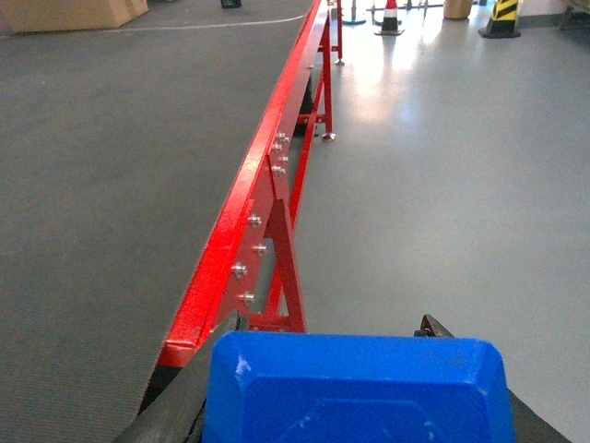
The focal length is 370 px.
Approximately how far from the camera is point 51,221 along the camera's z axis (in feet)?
1.642

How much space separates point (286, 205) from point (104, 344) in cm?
46.8

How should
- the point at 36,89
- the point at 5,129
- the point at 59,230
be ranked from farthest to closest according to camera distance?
the point at 36,89 > the point at 5,129 > the point at 59,230

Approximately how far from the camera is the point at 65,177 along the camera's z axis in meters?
0.590

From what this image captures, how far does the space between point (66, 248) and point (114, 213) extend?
0.244 ft

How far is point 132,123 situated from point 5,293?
0.430m

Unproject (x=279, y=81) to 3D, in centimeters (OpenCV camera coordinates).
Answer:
(-5.4, -33.6, 83.7)

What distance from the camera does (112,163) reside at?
610 millimetres

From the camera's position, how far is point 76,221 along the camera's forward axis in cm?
49.6

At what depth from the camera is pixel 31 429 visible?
293 millimetres

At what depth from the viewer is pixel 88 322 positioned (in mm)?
366

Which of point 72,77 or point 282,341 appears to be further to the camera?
point 72,77

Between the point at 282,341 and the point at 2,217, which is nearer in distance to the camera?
the point at 282,341

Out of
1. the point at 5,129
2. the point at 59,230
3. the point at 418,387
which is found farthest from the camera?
the point at 5,129

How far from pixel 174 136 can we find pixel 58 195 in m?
0.215

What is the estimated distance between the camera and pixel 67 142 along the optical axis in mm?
687

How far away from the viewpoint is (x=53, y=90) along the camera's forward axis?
90.9cm

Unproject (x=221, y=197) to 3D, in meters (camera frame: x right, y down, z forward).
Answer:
(-0.113, -0.045, 0.512)

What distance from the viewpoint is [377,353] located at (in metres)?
0.059

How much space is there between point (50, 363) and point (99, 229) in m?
0.192

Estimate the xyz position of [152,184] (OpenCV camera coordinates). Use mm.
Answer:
(-225, -69, 552)

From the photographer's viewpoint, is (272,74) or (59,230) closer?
(59,230)

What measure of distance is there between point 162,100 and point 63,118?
0.681 ft
